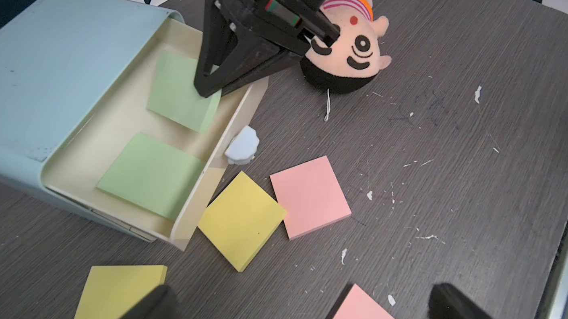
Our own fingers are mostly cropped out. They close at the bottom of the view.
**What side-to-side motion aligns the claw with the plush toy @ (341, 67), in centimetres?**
right 5.6 centimetres

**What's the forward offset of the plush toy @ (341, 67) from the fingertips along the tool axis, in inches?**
approximately 11.4 inches

